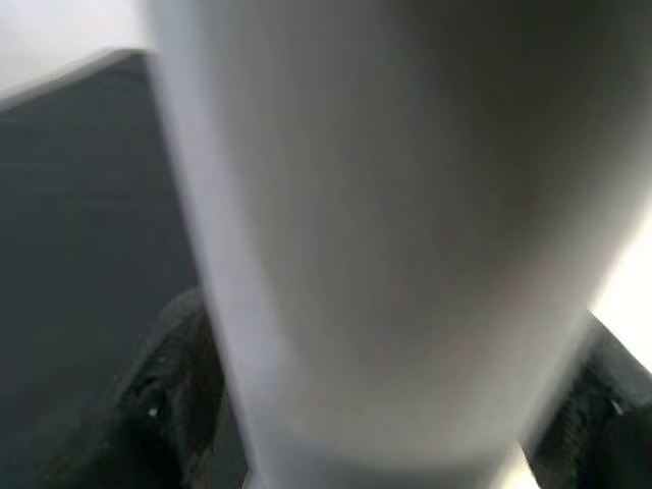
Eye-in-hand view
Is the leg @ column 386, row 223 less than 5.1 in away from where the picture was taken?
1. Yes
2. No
1
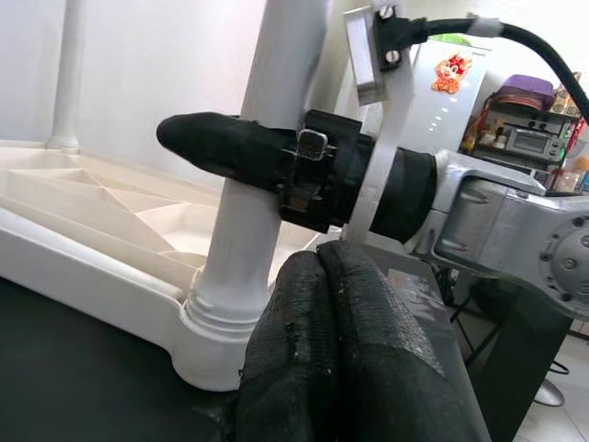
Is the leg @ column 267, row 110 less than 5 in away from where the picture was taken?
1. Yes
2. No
2
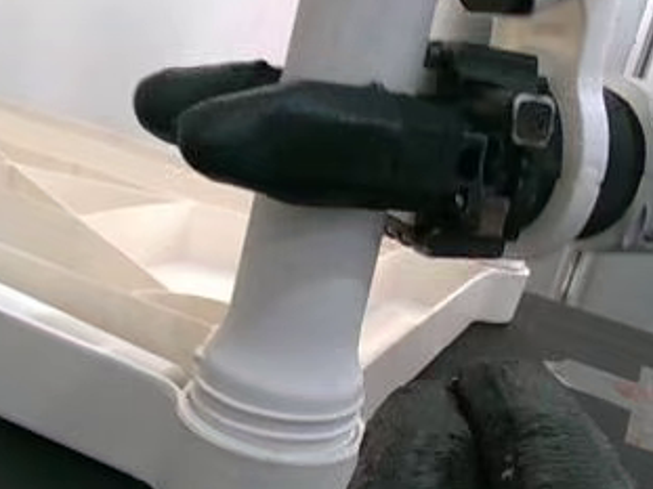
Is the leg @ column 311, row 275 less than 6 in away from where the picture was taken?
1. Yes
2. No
2
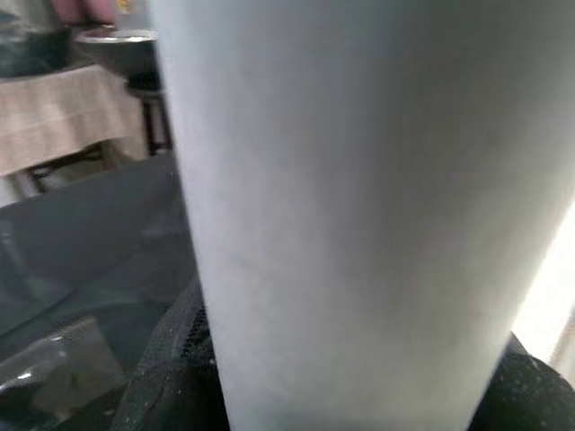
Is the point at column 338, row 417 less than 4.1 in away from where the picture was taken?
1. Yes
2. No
1
